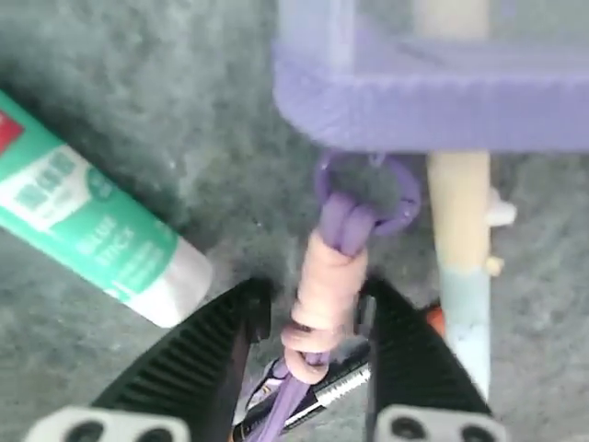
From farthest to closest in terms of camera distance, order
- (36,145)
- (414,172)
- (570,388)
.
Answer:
(570,388) → (414,172) → (36,145)

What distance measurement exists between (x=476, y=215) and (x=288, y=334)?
0.06m

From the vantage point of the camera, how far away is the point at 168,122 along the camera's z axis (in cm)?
8.5

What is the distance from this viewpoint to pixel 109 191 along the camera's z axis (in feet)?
0.27

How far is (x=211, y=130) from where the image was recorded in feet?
0.29

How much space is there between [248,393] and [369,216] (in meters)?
0.08

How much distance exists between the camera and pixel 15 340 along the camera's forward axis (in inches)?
4.64

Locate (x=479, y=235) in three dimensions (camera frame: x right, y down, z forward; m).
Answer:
(0.040, 0.003, 0.094)

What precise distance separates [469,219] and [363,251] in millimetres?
25

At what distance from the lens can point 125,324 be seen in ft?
0.39

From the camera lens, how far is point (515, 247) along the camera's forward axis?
117 millimetres

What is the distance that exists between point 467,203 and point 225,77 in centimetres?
5.7

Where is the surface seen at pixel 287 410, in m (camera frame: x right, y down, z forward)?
(-0.005, 0.062, 0.136)

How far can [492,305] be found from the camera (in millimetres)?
131

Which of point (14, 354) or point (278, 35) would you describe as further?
point (14, 354)

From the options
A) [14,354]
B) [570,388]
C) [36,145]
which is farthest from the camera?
[570,388]

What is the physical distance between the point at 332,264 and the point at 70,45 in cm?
6.8

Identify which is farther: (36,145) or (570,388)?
(570,388)

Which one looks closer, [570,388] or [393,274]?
[393,274]

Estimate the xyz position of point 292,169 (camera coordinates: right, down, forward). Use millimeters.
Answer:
(-3, -12, 95)

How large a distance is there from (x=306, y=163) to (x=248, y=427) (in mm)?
99

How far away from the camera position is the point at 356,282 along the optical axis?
4.02 inches

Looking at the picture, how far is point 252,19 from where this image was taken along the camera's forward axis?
0.08 meters
